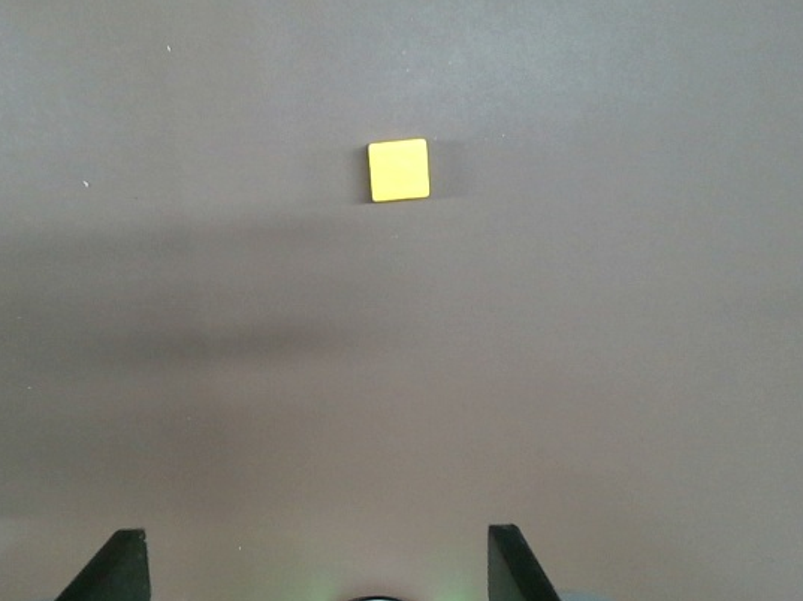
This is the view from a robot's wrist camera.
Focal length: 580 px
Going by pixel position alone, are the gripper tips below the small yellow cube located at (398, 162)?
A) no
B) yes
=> B
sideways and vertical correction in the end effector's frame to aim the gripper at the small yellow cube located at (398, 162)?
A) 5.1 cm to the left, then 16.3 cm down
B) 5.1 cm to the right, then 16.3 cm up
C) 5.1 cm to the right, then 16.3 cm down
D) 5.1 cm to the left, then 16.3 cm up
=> B
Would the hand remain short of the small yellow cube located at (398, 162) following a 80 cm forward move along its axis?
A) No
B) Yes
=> A
